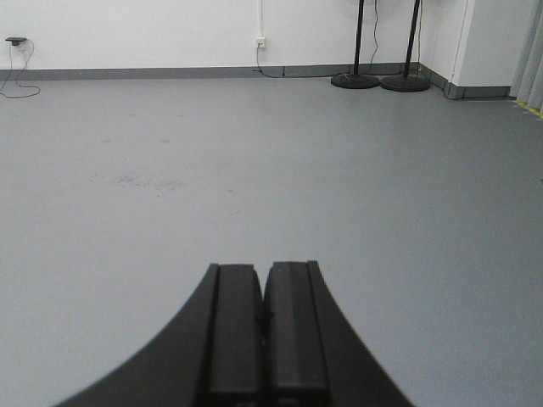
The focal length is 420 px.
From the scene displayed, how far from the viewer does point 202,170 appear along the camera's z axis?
2.150m

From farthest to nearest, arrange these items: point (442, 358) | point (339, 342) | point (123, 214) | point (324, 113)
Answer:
point (324, 113)
point (123, 214)
point (442, 358)
point (339, 342)

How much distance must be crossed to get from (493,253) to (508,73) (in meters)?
2.046

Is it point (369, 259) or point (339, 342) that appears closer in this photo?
point (339, 342)

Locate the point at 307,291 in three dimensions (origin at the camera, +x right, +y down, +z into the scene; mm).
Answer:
(14, 32, 128)

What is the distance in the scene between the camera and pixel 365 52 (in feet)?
11.984

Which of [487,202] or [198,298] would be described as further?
[487,202]

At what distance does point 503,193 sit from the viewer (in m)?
1.902

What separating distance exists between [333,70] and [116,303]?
2.989 metres

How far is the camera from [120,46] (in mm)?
3619

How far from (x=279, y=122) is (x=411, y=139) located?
82.0 centimetres

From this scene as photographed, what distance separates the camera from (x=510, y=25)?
113.57 inches

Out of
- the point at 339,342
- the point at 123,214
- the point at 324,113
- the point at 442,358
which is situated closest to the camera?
the point at 339,342

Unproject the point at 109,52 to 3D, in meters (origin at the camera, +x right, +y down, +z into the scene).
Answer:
(-1.310, -1.142, 3.640)

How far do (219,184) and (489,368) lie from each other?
4.267 feet

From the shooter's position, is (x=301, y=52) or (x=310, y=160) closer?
(x=310, y=160)

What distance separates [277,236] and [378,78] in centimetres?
243.6

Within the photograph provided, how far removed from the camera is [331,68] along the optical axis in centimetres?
373.4

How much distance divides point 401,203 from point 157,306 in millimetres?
1113

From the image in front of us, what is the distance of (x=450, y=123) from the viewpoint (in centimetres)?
266.9

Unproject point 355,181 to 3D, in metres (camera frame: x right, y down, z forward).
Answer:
(0.449, -0.019, 2.025)

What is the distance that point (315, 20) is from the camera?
140.04 inches

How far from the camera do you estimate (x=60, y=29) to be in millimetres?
3540
